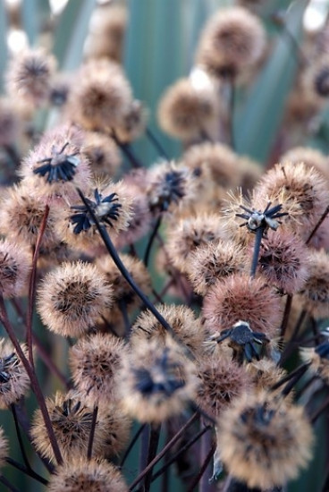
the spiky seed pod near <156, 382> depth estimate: 0.312 m
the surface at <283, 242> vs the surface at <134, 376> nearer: the surface at <134, 376>
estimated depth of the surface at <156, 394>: 0.311 m
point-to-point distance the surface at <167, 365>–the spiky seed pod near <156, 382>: 0.006 m
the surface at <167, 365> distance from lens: 0.314 m
